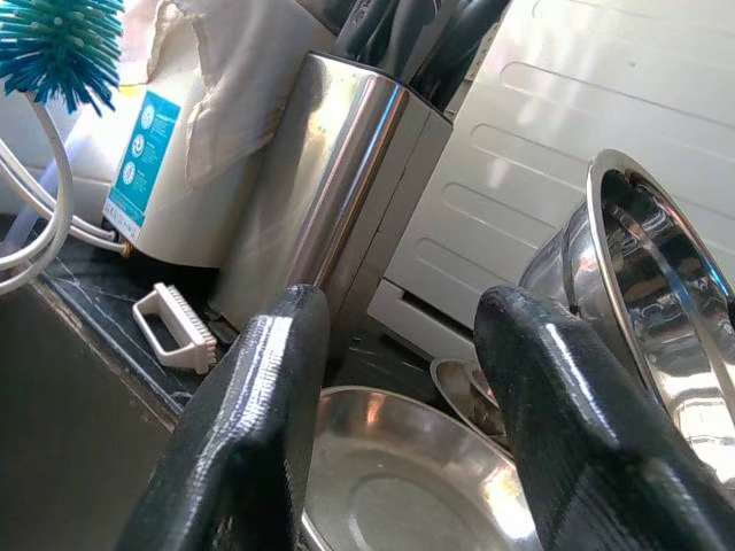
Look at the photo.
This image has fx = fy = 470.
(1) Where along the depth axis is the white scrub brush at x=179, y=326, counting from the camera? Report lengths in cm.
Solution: 30.9 centimeters
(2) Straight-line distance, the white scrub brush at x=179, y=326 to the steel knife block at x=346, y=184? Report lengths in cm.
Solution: 15.3 centimeters
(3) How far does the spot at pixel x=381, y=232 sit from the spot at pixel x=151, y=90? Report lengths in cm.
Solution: 22.5 centimeters
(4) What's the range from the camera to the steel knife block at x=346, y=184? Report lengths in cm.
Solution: 33.4 centimeters
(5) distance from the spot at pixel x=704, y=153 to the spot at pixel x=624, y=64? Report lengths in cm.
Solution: 13.3 centimeters
